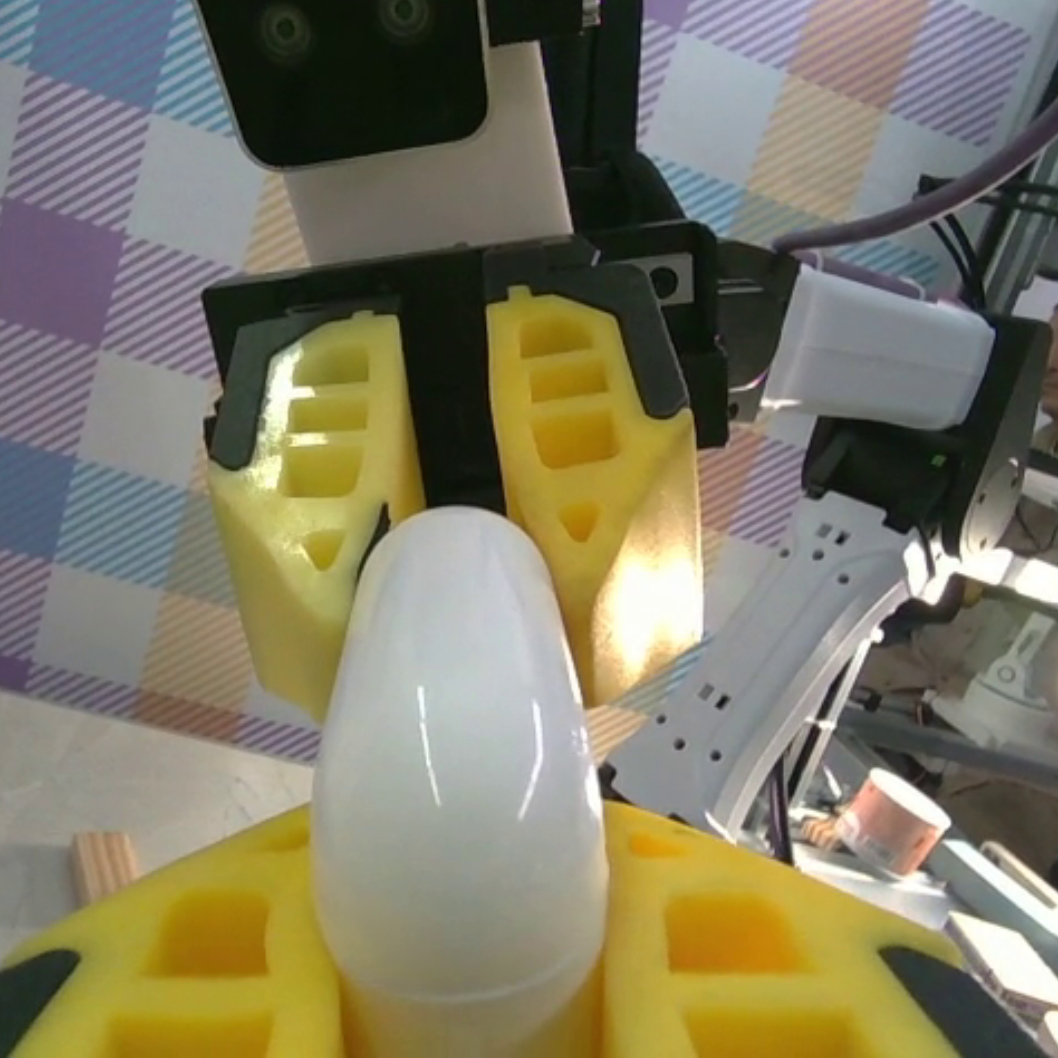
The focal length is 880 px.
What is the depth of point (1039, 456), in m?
0.496
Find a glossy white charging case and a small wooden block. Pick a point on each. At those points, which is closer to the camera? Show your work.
Glossy white charging case: at (456, 724), depth ≈ 6.2 cm
Small wooden block: at (103, 864), depth ≈ 47.3 cm
Comparison: 6.2 < 47.3
Closer to the camera: glossy white charging case
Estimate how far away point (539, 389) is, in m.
0.120
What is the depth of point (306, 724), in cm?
74.9
